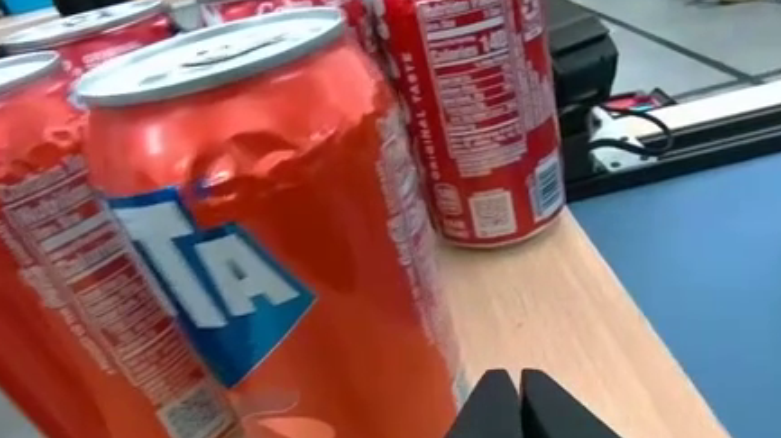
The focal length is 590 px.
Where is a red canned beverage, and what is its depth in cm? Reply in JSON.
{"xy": [253, 168], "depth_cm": 10.0}
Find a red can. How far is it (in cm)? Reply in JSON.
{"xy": [459, 15], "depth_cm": 19.8}
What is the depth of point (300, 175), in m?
0.10
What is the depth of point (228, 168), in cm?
9.9
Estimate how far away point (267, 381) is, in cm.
12.6
